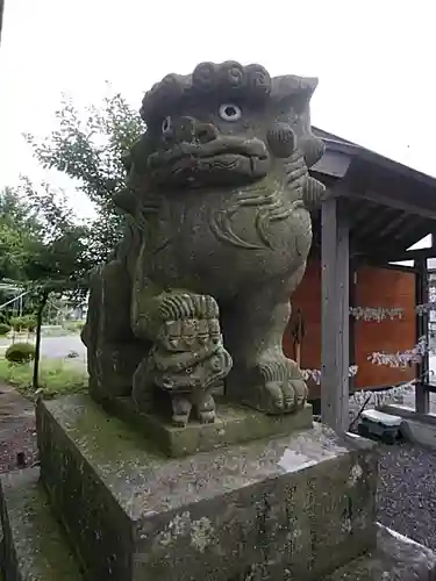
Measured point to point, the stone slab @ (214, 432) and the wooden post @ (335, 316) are 2.69 m apart.
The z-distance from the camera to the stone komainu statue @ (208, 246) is 1.64 m.
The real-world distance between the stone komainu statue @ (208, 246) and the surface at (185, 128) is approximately 0.30 m.
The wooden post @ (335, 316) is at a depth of 4.17 m.
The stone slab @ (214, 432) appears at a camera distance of 1.59 m.
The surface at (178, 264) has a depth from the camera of 1.68 m.
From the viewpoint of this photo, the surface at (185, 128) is 1.64 m away.
